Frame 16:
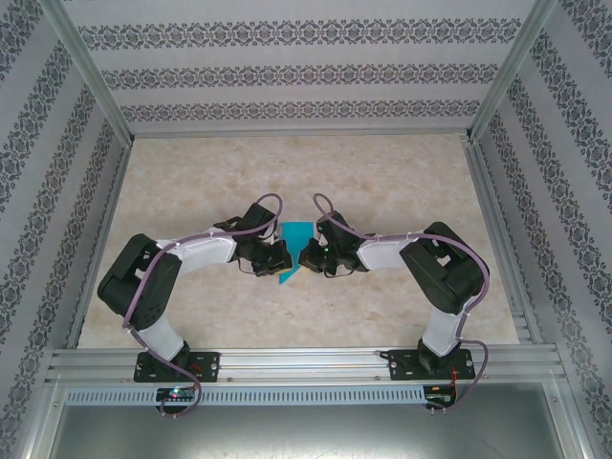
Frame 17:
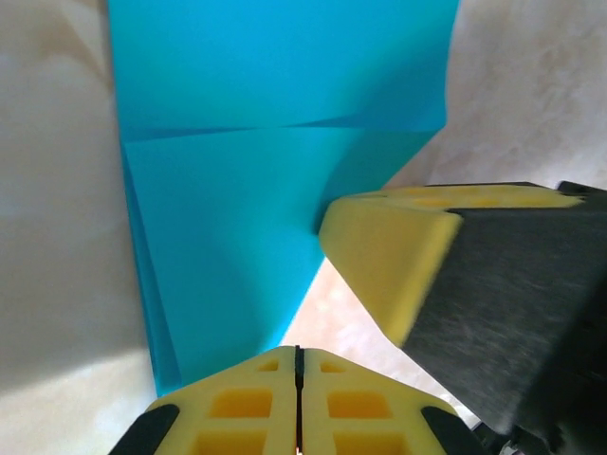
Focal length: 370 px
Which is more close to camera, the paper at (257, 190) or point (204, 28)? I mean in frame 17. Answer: point (204, 28)
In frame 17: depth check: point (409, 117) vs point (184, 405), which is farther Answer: point (409, 117)
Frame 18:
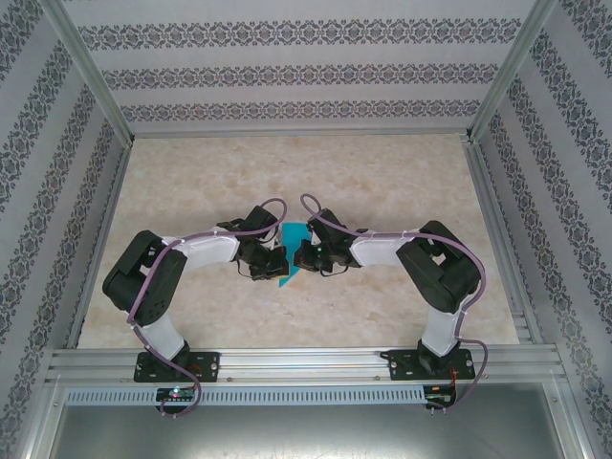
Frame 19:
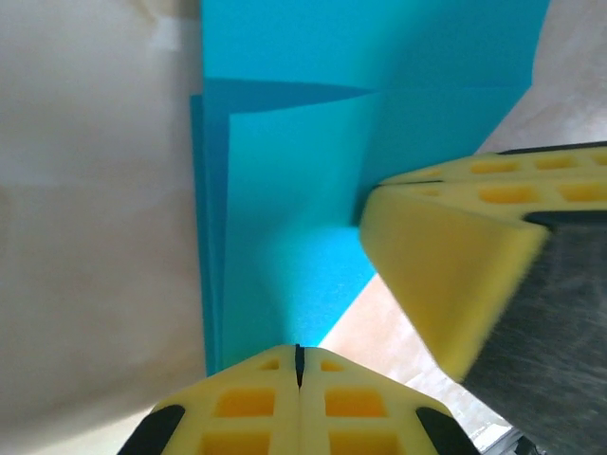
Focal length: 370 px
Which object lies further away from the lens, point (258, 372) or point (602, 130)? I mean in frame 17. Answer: point (602, 130)
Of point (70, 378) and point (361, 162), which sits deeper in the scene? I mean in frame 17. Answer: point (361, 162)
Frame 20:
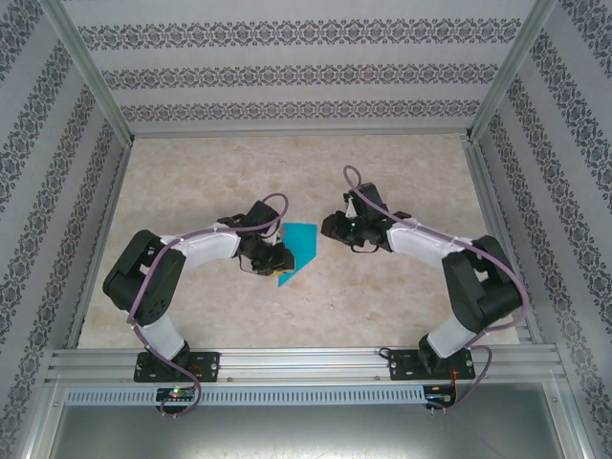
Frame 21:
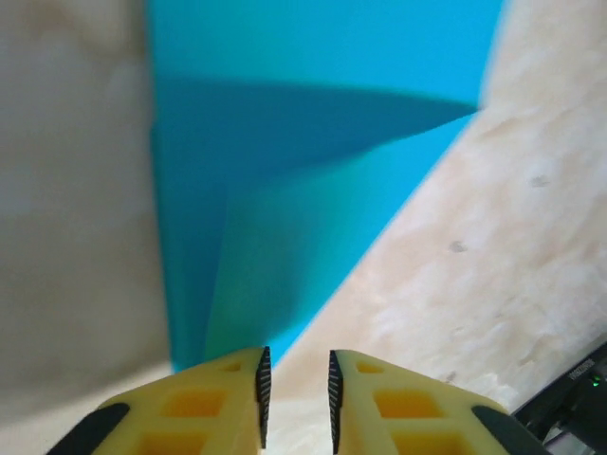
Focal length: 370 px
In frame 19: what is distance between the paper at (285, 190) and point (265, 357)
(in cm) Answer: 3.8
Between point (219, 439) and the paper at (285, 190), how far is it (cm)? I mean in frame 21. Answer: 5.6
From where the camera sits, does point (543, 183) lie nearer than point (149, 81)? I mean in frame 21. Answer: Nope
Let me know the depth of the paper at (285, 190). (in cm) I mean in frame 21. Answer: 9.2
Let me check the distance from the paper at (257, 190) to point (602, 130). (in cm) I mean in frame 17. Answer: 23.4
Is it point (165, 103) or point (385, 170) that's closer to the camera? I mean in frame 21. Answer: point (165, 103)
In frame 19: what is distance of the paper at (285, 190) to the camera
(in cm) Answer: 7.9
